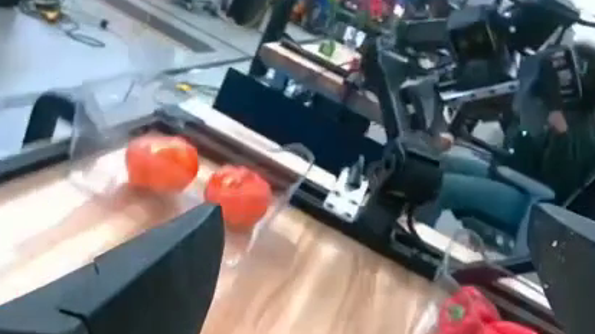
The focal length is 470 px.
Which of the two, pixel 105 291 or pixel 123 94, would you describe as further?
pixel 123 94

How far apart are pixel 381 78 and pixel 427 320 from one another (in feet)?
1.312

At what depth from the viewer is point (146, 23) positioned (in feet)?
14.523

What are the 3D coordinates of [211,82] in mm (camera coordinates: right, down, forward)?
(-674, -671, 3743)

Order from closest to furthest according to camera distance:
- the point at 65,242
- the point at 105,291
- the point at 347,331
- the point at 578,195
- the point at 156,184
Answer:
the point at 105,291, the point at 65,242, the point at 347,331, the point at 156,184, the point at 578,195

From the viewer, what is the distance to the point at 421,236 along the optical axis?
75.4 centimetres

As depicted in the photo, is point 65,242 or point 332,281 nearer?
point 65,242

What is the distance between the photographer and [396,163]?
0.642m

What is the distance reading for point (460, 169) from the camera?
2.056 m

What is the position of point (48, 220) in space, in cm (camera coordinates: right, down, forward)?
(-24.0, 5.2, 47.5)

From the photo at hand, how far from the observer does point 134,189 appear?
0.568 meters

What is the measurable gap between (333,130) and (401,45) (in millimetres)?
953

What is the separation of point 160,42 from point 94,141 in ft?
12.716

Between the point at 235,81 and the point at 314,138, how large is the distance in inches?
15.14

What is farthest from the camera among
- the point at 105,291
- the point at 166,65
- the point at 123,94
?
the point at 166,65

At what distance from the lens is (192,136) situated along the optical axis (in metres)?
0.745

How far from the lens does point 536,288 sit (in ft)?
2.462

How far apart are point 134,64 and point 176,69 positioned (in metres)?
0.322

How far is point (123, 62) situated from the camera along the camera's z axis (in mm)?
3409

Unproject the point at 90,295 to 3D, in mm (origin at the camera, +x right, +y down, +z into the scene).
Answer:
(-28, 18, 67)

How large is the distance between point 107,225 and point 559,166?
2042mm

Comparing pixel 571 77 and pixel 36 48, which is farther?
pixel 36 48

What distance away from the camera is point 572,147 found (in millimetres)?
1980
